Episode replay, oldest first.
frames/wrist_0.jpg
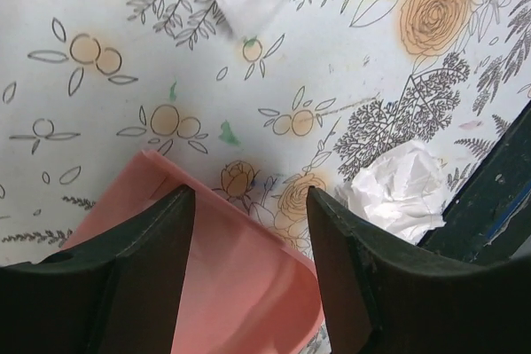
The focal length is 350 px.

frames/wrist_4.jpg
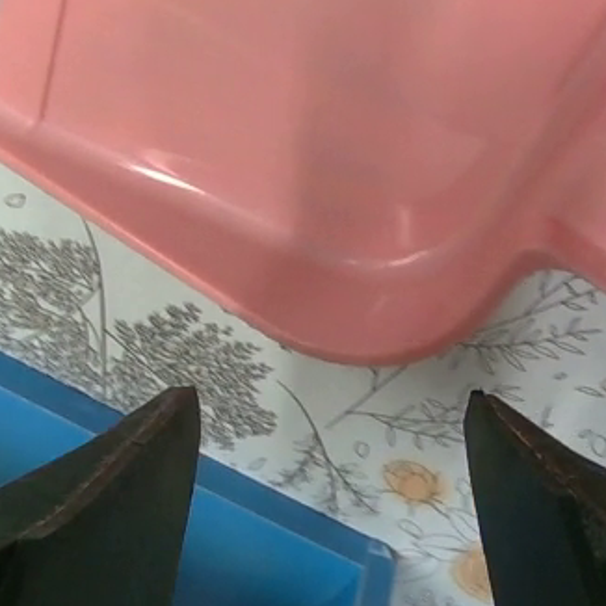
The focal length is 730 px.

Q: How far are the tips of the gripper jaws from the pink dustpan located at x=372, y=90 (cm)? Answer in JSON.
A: {"estimate_cm": 6.7}
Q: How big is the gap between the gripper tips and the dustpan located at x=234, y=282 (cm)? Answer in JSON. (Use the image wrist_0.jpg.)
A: {"estimate_cm": 6.6}
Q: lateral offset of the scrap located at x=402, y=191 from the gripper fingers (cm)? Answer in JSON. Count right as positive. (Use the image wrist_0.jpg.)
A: {"right_cm": 8.7}
